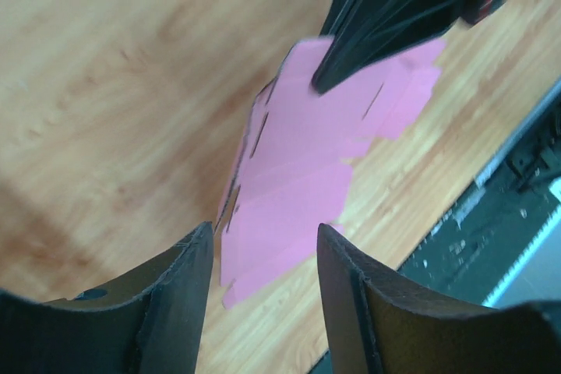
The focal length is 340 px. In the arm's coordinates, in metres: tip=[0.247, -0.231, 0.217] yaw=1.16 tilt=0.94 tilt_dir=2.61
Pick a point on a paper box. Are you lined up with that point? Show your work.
Paper box: at (298, 179)
Going straight down, the gripper lands at: (239, 218)
Error right in the picture ≈ 0.050 m
Error up in the picture ≈ 0.032 m
Picture right, in the arm's axes = (cos(yaw), sin(yaw)) = (cos(1.16), sin(1.16)) = (0.399, 0.917)
Picture up, in the arm's axes = (-sin(yaw), cos(yaw)) = (-0.917, 0.399)
Move = error right * picture right + error up * picture up = 0.050 * (0.399, 0.917) + 0.032 * (-0.917, 0.399) = (-0.009, 0.059) m
Goal = tip + move = (0.247, -0.231) + (-0.009, 0.059) = (0.238, -0.172) m
Length of the move = sqrt((-0.009)^2 + 0.059^2) = 0.060 m
Lined up (within 0.02 m)? 0.060 >= 0.02, so no
